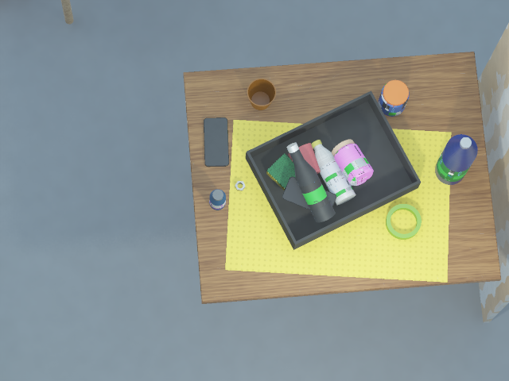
The phone at (215, 142) has a depth from the camera of 526 cm.
When the point at (13, 282) and the bottle at (456, 159) are compared by distance to the camera, the closer is the bottle at (456, 159).
Relative to the camera, the point at (319, 123) sits at a depth of 527 cm.
distance from the phone at (215, 142) to the bottle at (456, 159) is roughly 70 cm
The point at (390, 262) lies at roughly 521 cm from the camera.
